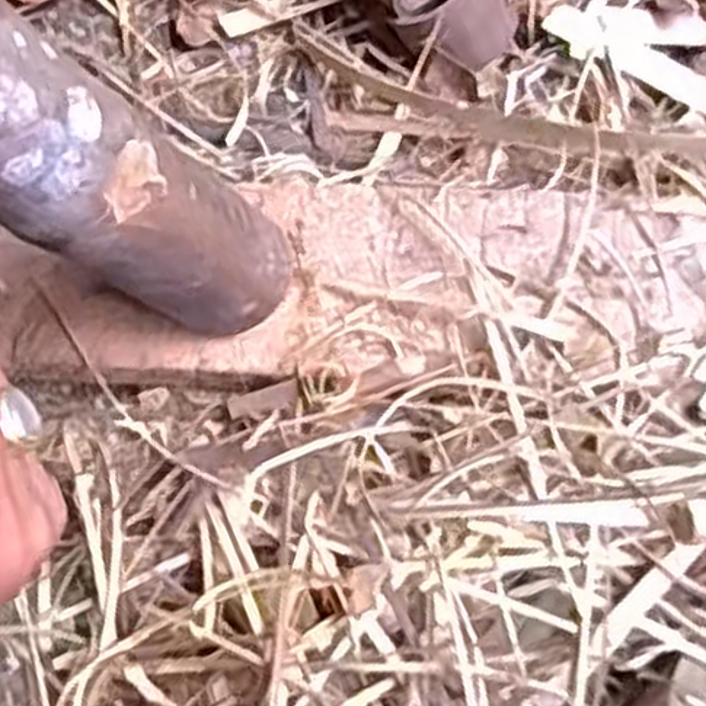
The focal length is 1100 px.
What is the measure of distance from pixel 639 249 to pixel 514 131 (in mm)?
114

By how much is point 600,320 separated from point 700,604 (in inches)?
5.97

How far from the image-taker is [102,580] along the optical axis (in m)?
0.631

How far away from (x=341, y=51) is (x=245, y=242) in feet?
0.736

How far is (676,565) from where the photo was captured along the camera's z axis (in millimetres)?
610

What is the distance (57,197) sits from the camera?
1.436 feet

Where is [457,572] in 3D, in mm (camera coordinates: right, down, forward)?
(52, 109, 604)

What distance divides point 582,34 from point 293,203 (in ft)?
0.794

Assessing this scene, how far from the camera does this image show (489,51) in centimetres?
72.2

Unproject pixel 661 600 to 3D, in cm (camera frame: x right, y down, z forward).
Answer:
(15.6, 12.1, 60.9)

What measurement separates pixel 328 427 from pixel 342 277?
0.088 m

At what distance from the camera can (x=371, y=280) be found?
2.128 feet

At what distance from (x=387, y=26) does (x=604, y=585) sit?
14.70 inches

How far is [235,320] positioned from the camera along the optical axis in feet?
1.993

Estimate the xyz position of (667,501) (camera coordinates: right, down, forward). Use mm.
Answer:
(161, 72, 607)

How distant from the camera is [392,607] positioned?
60.5cm

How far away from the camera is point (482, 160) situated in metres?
0.722

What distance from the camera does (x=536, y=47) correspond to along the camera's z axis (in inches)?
29.23
